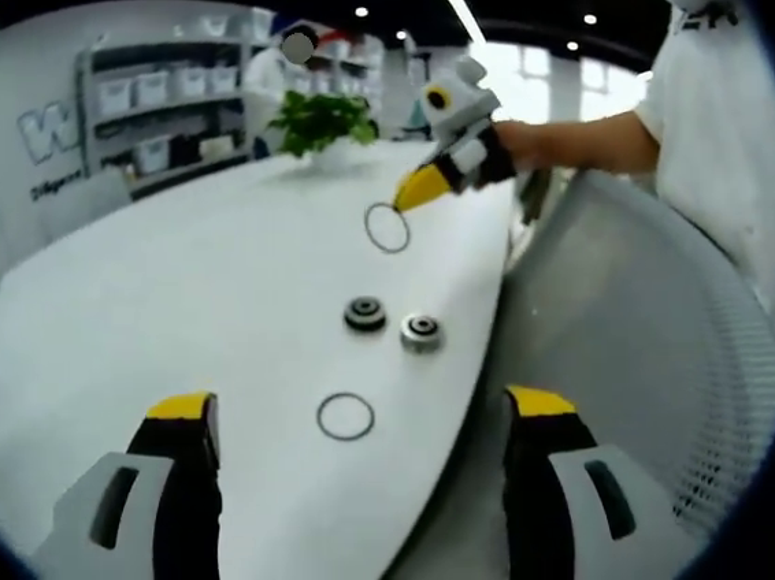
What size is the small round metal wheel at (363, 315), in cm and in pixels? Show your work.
Actual span ≈ 4.1 cm
Edge pixels: (344, 315), (385, 315)
Span in pixels = 385 − 344 = 41 px
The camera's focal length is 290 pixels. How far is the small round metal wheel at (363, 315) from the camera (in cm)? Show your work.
Depth = focal length × actual span ÷ span in pixels = 290 × 4.1 ÷ 41 = 29.0 cm
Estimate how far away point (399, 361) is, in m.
0.25
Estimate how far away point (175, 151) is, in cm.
193.2
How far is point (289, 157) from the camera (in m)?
1.36
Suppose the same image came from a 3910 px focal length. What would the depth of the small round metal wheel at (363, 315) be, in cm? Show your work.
Depth = focal length × actual span ÷ span in pixels = 3910 × 4.1 ÷ 41 = 391.0 cm
